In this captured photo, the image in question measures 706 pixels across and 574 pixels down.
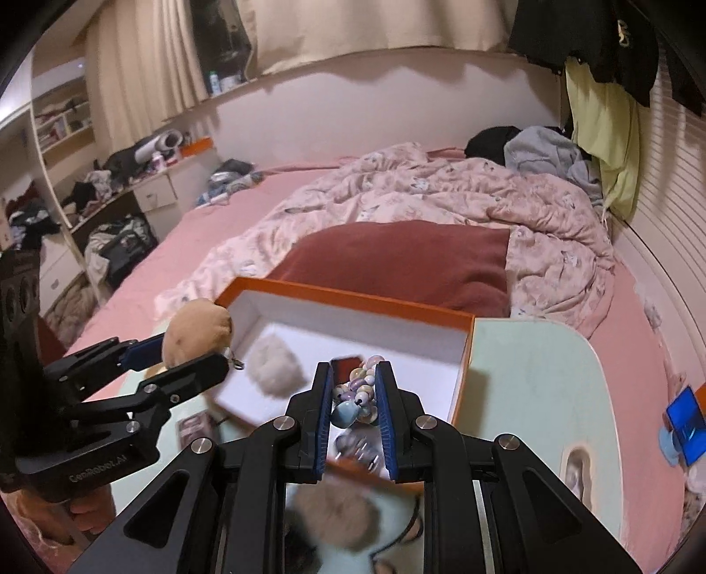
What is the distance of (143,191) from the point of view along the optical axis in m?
1.091

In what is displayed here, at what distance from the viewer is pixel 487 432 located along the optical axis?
0.184 meters

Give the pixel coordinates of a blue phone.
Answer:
[686, 424]

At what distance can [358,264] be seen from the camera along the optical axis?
1.131ft

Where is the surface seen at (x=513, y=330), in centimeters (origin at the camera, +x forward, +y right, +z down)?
(25.0, 16.9, 3.2)

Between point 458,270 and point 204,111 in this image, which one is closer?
point 458,270

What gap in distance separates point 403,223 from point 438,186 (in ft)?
1.645

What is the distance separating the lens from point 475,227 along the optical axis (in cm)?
38.9

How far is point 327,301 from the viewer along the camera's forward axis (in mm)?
249

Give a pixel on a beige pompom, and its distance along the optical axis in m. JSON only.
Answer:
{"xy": [339, 512], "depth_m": 0.135}

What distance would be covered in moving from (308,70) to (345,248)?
115.9 cm

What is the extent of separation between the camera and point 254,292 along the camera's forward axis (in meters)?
0.287

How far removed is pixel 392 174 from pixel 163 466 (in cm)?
98.3

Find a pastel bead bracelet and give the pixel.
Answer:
(355, 397)

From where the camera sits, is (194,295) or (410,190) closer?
(194,295)

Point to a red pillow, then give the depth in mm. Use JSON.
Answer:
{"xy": [397, 261], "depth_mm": 345}

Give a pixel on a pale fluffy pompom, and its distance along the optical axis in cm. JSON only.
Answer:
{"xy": [274, 366], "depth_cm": 23.4}

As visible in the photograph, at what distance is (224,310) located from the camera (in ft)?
0.502

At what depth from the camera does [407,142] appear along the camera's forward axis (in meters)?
0.985

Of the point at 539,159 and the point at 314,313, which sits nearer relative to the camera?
the point at 314,313

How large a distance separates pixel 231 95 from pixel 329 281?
4.690 ft

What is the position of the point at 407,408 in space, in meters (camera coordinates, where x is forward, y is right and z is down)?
(0.085, 0.018, 0.036)
